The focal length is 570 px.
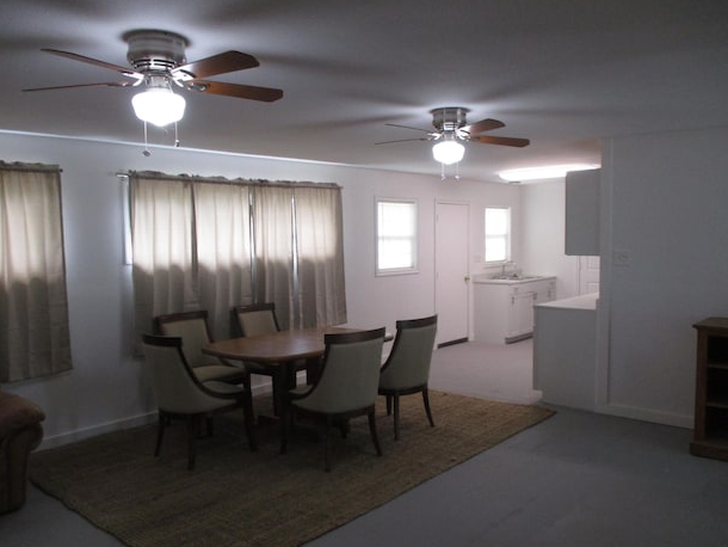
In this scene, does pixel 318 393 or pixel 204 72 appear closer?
pixel 204 72

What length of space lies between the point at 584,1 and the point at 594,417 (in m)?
3.68

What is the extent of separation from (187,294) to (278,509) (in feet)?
7.53

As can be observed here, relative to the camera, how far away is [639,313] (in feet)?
15.0

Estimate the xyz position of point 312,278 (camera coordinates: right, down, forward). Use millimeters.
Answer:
(-529, 54, 5818)

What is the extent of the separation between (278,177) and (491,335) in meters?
3.92

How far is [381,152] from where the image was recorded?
519 centimetres

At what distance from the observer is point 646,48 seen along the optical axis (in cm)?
235

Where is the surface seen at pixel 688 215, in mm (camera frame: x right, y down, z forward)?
(2452, -438, 4318)

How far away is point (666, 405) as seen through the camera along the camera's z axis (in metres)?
4.47

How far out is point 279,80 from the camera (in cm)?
278

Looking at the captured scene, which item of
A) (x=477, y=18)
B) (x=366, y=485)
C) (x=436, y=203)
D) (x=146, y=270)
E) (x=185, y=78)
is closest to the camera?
(x=477, y=18)

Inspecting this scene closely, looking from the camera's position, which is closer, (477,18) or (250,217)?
(477,18)

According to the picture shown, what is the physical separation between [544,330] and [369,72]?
3.23 meters

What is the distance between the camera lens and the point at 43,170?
4093 millimetres

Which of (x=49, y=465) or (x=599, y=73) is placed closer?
(x=599, y=73)

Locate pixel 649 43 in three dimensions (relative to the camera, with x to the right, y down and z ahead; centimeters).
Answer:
(115, -93, 230)

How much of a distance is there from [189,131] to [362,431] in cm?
257

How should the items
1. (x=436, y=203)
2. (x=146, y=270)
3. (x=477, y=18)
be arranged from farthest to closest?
(x=436, y=203) → (x=146, y=270) → (x=477, y=18)

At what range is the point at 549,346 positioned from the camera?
506 centimetres

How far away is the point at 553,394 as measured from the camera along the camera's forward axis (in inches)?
199

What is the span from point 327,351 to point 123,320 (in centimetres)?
199

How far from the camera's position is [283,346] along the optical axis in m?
4.26
